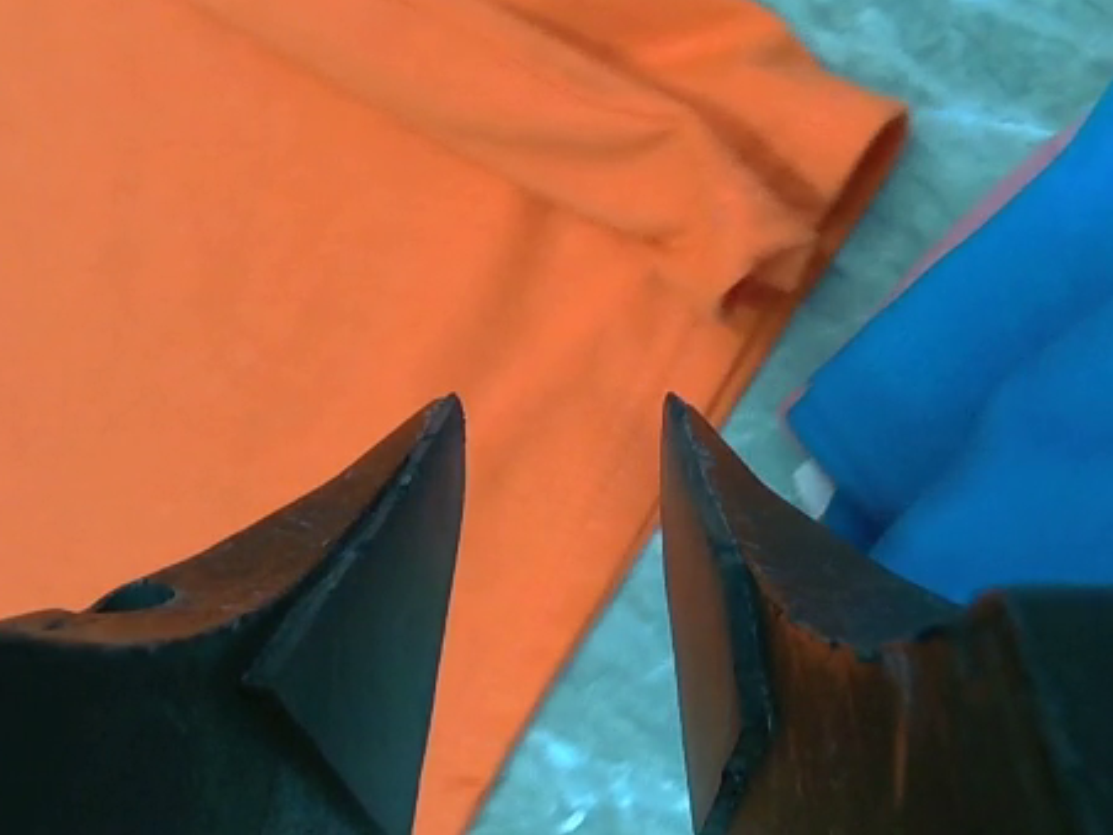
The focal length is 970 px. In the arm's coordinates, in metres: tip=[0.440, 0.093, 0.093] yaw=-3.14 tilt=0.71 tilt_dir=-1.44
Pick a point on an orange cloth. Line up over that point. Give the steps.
Orange cloth: at (237, 121)
Going straight down, the gripper lands at: (612, 325)
Error right in the picture ≈ -0.090 m
Error up in the picture ≈ 0.047 m
Picture right, in the arm's axes = (cos(yaw), sin(yaw)) = (cos(-3.14), sin(-3.14)) = (-1.000, -0.002)
Picture up, in the arm's axes = (-sin(yaw), cos(yaw)) = (0.002, -1.000)
Move = error right × picture right + error up × picture up = -0.090 × (-1.000, -0.002) + 0.047 × (0.002, -1.000) = (0.090, -0.047) m
Goal = tip + move = (0.440, 0.093) + (0.090, -0.047) = (0.530, 0.046) m
Length of the move = √(0.090² + (-0.047)²) = 0.102 m
Lined up to begin with (within 0.02 m)? 0.102 ≥ 0.02, so no
